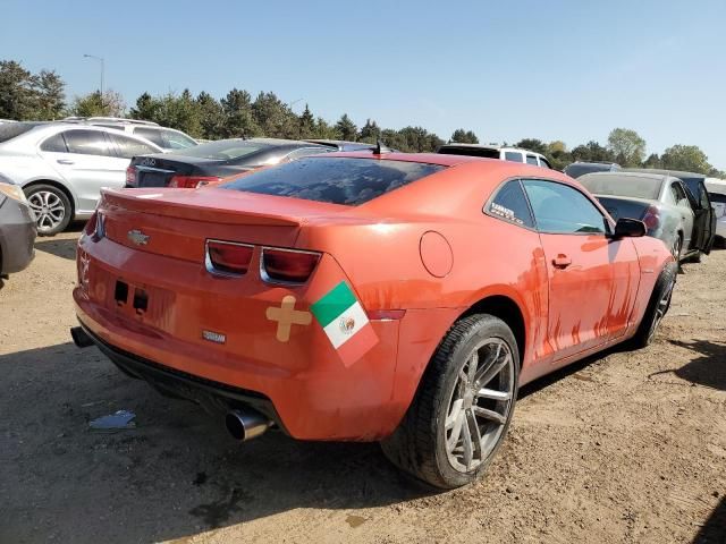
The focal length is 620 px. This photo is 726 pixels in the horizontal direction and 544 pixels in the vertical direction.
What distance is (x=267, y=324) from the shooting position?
7.29 ft

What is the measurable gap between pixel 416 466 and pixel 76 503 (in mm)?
1421

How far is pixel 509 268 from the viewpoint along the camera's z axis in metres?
2.97

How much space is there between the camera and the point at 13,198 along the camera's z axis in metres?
5.45

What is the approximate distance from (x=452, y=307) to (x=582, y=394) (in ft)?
6.50

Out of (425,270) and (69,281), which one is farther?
(69,281)

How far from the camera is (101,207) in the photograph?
299 centimetres

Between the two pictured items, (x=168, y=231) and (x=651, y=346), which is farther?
(x=651, y=346)

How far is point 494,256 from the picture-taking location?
2889 millimetres

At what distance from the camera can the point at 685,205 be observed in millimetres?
9328

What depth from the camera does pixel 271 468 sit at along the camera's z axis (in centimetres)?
292

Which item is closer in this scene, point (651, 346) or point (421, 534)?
point (421, 534)

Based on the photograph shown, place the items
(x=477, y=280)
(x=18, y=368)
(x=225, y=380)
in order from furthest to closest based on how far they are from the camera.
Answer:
1. (x=18, y=368)
2. (x=477, y=280)
3. (x=225, y=380)

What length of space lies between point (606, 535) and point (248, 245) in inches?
74.2

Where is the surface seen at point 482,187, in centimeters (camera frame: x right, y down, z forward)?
(61, -43, 313)

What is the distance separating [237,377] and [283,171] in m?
1.54

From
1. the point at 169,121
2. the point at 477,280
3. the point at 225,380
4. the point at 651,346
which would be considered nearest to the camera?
the point at 225,380

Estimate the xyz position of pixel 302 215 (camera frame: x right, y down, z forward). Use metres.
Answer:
(-0.24, -0.22, 2.39)

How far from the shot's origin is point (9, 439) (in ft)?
9.93

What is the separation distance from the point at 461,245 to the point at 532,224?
31.9 inches

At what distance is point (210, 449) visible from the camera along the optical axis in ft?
10.0

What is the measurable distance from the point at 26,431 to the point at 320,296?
1.94 metres

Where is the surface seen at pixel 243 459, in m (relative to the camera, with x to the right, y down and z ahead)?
(-0.58, 0.91, 2.99)
